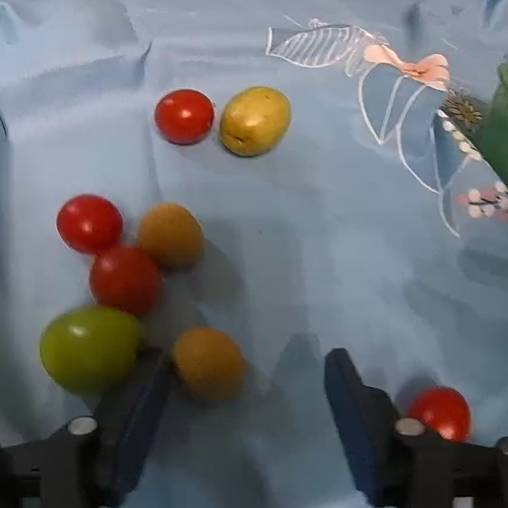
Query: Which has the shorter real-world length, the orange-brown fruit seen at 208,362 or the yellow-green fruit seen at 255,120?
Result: the orange-brown fruit
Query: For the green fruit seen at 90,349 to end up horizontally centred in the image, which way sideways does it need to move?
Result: right
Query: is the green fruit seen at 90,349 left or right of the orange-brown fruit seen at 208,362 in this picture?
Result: left
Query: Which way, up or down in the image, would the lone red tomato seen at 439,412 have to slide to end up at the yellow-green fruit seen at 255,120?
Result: up
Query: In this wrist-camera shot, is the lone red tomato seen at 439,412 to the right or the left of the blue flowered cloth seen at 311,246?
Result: right
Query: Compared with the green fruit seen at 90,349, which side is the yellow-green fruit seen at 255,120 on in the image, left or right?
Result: right
